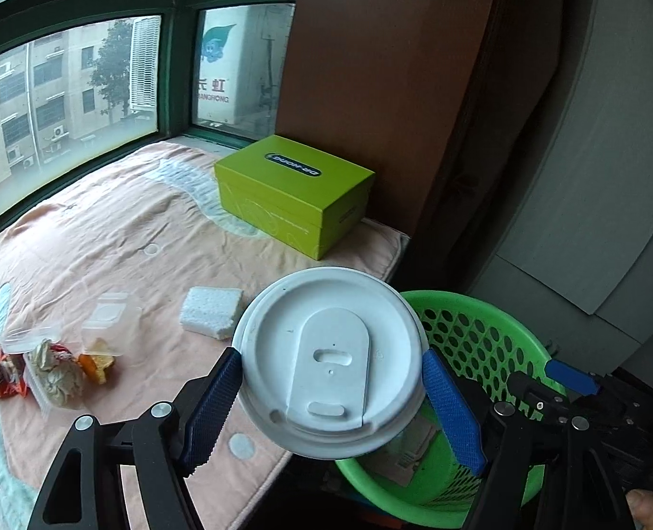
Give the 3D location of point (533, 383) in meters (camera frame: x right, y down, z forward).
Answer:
(0.142, 0.080, 0.152)

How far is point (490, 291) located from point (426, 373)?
0.72 metres

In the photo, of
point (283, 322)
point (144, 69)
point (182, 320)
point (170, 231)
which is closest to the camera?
point (283, 322)

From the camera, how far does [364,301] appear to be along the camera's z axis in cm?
13.1

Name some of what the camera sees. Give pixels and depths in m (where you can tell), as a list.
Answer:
- clear plastic box (110,315)
- brown panel (378,71): 0.360 m
- green mesh basket (474,328)
- white cup lid (331,333): 0.121 m
- lime-green cardboard box (293,194): 0.361 m
- pink bedspread (140,218): 0.415 m

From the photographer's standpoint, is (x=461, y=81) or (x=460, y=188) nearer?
(x=461, y=81)

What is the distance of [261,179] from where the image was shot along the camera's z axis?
0.38 metres

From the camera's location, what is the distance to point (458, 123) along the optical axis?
1.180ft

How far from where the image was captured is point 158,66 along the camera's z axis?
0.58 m

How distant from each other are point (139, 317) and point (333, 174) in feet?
1.04

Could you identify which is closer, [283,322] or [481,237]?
[283,322]

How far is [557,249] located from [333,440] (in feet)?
2.35

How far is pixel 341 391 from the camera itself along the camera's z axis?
108mm

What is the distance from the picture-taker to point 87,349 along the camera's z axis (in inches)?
8.47

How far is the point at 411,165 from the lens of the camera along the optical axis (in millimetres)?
421

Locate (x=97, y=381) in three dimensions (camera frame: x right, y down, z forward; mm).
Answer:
(-230, 113, 208)

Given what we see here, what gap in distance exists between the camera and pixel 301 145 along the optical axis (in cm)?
46.6

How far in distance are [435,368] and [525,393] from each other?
0.12m
